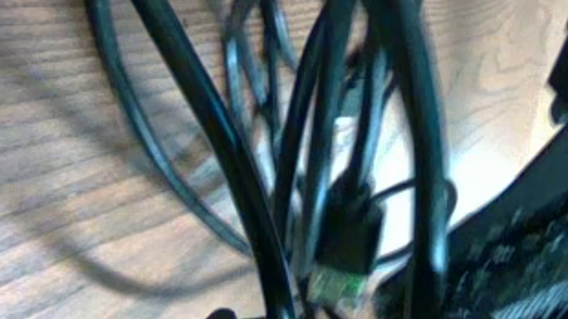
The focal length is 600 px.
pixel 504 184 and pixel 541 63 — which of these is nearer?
pixel 504 184

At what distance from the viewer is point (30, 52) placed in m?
0.137

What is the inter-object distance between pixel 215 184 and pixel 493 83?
0.470 metres

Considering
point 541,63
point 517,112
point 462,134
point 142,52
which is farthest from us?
point 541,63

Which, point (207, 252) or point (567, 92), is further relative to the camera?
point (207, 252)

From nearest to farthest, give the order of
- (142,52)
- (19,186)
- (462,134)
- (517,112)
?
(19,186), (142,52), (462,134), (517,112)

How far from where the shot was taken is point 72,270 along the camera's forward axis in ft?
0.535

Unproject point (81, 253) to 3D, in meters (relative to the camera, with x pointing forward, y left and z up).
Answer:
(0.164, 0.052, -0.025)

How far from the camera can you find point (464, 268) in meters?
0.110

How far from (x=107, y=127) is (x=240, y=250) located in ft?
0.287

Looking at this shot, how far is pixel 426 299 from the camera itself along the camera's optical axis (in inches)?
4.09

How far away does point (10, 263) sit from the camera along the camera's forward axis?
0.479 ft

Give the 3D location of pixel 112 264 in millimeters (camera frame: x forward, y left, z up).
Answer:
(176, 48, -29)

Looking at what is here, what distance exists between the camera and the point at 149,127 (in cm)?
17.2

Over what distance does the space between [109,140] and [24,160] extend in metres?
0.025

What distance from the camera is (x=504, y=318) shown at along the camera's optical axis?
0.349 feet

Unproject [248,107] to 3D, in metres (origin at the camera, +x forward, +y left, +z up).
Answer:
(0.215, 0.012, 0.019)

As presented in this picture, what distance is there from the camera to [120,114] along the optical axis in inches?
6.47

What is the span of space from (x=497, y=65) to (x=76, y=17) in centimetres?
53.6

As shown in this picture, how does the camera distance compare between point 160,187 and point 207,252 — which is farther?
point 207,252

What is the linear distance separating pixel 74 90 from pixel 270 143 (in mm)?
92

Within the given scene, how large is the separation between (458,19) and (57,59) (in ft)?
1.171

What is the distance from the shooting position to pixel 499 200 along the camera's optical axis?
0.112 m
